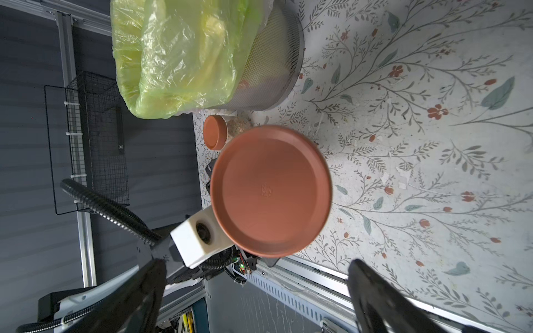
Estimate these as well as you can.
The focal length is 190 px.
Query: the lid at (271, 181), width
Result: About 3.1 inches.
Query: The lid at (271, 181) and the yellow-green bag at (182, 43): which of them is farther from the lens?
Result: The yellow-green bag.
